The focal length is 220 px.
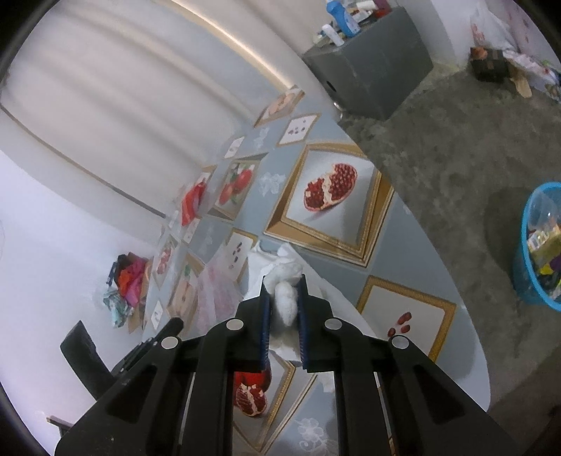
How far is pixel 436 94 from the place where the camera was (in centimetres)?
65.4

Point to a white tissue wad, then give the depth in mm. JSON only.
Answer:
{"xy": [286, 303], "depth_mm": 103}

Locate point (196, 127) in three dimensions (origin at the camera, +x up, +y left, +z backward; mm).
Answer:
(624, 518, -1081)

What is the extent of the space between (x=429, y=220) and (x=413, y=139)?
14.08 inches

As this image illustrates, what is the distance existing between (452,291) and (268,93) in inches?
45.28

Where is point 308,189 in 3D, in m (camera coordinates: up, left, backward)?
(0.047, -0.025, -0.226)

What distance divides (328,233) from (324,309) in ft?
0.328

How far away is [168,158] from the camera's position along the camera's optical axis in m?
1.177

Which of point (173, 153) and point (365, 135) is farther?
point (173, 153)

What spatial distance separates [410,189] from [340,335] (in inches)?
27.71

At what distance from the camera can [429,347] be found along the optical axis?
0.306 ft

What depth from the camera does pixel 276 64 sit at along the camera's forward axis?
80.6 cm

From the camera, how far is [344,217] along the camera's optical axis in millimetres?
179

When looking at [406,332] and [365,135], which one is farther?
[365,135]

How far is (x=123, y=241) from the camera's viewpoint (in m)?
1.235

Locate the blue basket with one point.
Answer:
(526,260)

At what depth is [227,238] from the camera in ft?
0.990

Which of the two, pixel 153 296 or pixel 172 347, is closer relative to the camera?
pixel 172 347

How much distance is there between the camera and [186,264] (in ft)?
1.240
